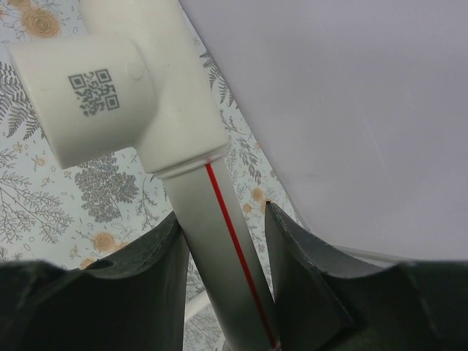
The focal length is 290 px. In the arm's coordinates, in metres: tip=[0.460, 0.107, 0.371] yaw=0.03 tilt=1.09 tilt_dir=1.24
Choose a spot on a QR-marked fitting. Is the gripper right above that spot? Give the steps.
QR-marked fitting: at (110, 95)
Spot straight below the gripper: (99, 207)
Gap right in the picture: about -0.068 m (measured parallel to the ground, though from here the point appears right of the landing spot)
Gap up in the picture: about 0.034 m
Picture right, in the arm's axes = (cos(yaw), sin(yaw)) = (cos(0.03), sin(0.03)) = (1.000, 0.030)
Picture up, in the arm's axes = (-sin(yaw), cos(yaw)) = (-0.030, 1.000)
Move = gap right * picture right + gap up * picture up = -0.068 * (1.000, 0.030) + 0.034 * (-0.030, 1.000) = (-0.069, 0.032) m
Target = tip + move = (0.460, 0.107) + (-0.069, 0.032) = (0.391, 0.139) m
Length of the move = sqrt((-0.069)^2 + 0.032^2) = 0.076 m
Lined up (within 0.02 m)? 0.076 >= 0.02, so no
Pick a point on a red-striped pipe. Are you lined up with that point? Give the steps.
Red-striped pipe: at (219, 241)
Spot straight below the gripper: (99, 207)
Gap right in the picture: about -0.025 m (measured parallel to the ground, though from here the point appears right of the landing spot)
Gap up in the picture: about -0.010 m
Picture right, in the arm's axes = (cos(yaw), sin(yaw)) = (cos(0.03), sin(0.03)) = (1.000, 0.030)
Picture up, in the arm's axes = (-sin(yaw), cos(yaw)) = (-0.030, 1.000)
Move = gap right * picture right + gap up * picture up = -0.025 * (1.000, 0.030) + (-0.010) * (-0.030, 1.000) = (-0.025, -0.011) m
Target = tip + move = (0.460, 0.107) + (-0.025, -0.011) = (0.435, 0.096) m
Length of the move = sqrt((-0.025)^2 + (-0.011)^2) = 0.027 m
Lined up (within 0.02 m)? 0.027 >= 0.02, so no
